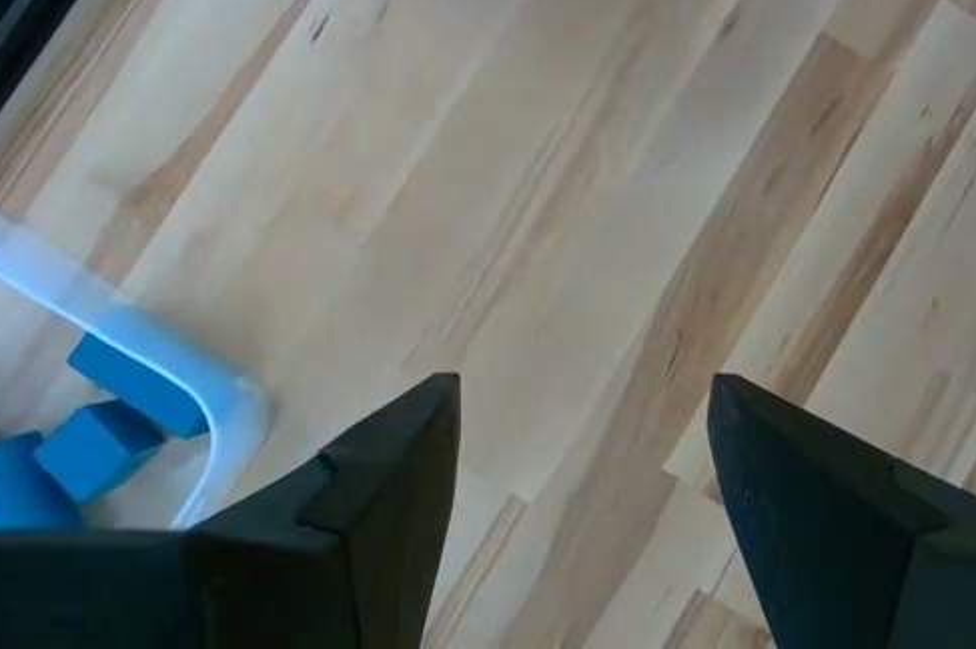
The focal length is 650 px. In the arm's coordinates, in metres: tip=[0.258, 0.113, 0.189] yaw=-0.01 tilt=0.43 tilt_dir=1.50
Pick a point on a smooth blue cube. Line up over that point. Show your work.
Smooth blue cube: at (123, 377)
Where the gripper would land: (548, 368)
Offset right in the picture ≈ -0.185 m
Offset up in the picture ≈ -0.001 m
Picture right, in the arm's axes = (cos(yaw), sin(yaw)) = (cos(-0.01), sin(-0.01)) = (1.000, -0.010)
Picture up, in the arm's axes = (-sin(yaw), cos(yaw)) = (0.010, 1.000)
Move = offset right × picture right + offset up × picture up = -0.185 × (1.000, -0.010) + (-0.001) × (0.010, 1.000) = (-0.185, 0.001) m
Goal = tip + move = (0.258, 0.113) + (-0.185, 0.001) = (0.073, 0.114) m
Length of the move = √((-0.185)² + 0.001²) = 0.185 m
Lined up already (within 0.02 m)? 0.185 ≥ 0.02, so no
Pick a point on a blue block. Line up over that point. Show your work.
Blue block: at (97, 449)
Where the gripper would land: (548, 368)
Offset right in the picture ≈ -0.193 m
Offset up in the picture ≈ -0.031 m
Picture right, in the arm's axes = (cos(yaw), sin(yaw)) = (cos(-0.01), sin(-0.01)) = (1.000, -0.010)
Picture up, in the arm's axes = (-sin(yaw), cos(yaw)) = (0.010, 1.000)
Move = offset right × picture right + offset up × picture up = -0.193 × (1.000, -0.010) + (-0.031) × (0.010, 1.000) = (-0.193, -0.029) m
Goal = tip + move = (0.258, 0.113) + (-0.193, -0.029) = (0.065, 0.084) m
Length of the move = √((-0.193)² + (-0.029)²) = 0.195 m
Lined up already (within 0.02 m)? 0.195 ≥ 0.02, so no
